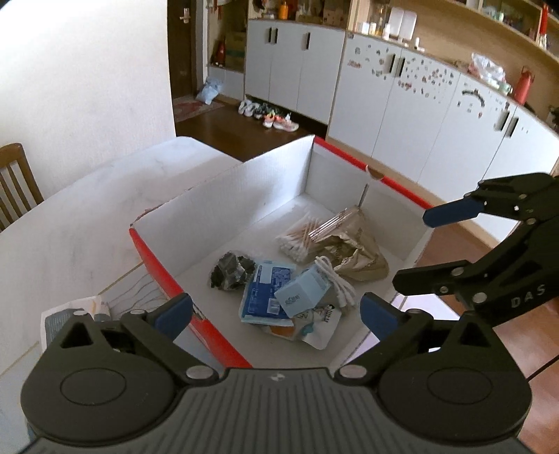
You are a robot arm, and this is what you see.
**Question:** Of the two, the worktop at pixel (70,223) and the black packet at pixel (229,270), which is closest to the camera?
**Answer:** black packet

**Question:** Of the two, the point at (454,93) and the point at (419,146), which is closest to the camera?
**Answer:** point at (454,93)

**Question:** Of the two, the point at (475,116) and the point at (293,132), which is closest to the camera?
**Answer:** point at (475,116)

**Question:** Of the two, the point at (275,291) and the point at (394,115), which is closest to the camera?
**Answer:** point at (275,291)

